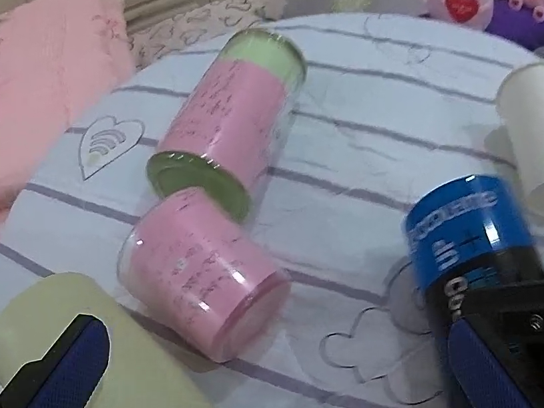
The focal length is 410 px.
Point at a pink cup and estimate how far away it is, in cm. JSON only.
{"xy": [186, 262], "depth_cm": 18.1}
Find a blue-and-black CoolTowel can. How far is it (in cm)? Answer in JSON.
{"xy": [468, 234], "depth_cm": 16.6}
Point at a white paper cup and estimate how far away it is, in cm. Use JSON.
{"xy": [542, 102], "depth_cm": 21.6}
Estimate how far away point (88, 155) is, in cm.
31.4
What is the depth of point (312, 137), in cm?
29.6
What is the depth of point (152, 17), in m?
1.715
